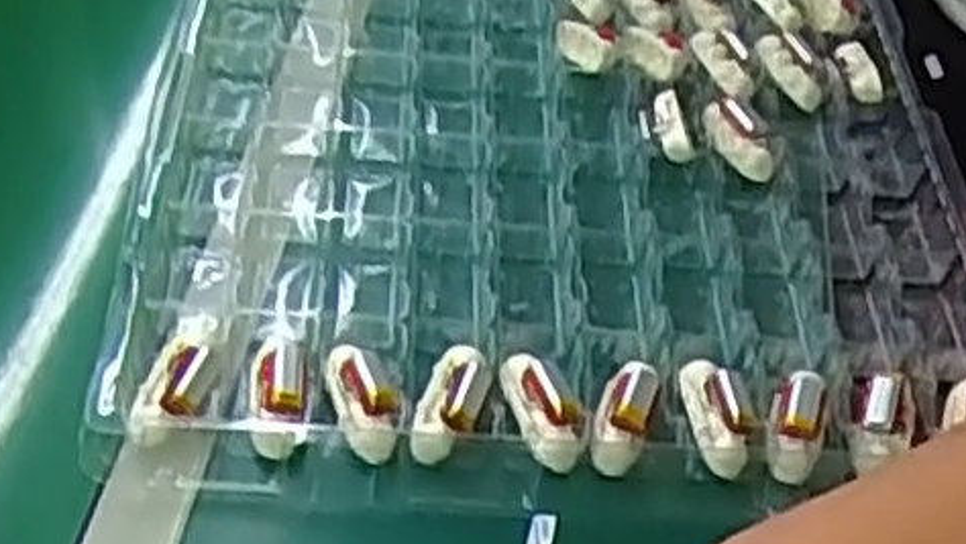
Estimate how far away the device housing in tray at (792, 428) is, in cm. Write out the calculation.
Edge pixels: (804, 370), (787, 485)
Real size ≈ 5.7 cm
Size in the image = √((804 - 787)² + (485 - 370)²) = 116 px
Focal length ≈ 1380 px
Depth = focal length · real size / size in the image = 1380 · 5.7 / 116 = 67.8 cm
